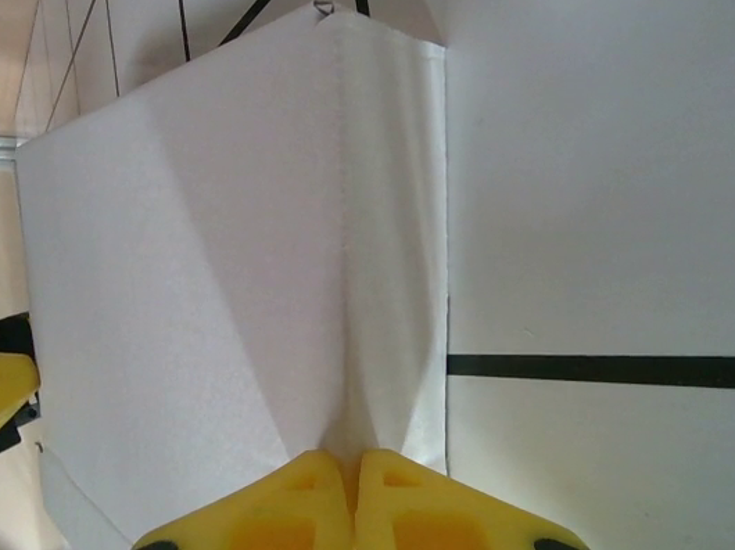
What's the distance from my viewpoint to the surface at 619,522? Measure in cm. 8.1 centimetres.
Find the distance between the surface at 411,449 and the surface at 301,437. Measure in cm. 2.0 centimetres.
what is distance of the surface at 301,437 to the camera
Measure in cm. 10.0 centimetres.
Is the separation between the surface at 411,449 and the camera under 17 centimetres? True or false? True.
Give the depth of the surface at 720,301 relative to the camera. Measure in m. 0.069 metres.
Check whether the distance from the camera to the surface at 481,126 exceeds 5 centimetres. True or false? True.
